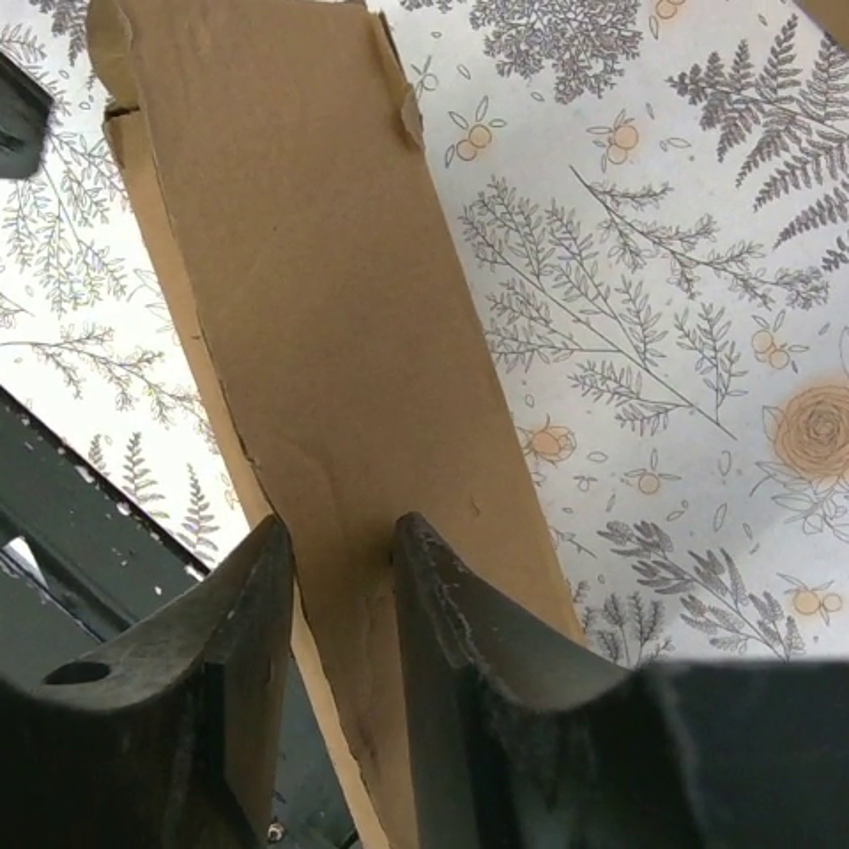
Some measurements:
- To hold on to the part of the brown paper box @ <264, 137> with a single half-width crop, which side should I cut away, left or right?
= right
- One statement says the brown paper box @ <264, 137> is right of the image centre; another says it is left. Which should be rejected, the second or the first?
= the first
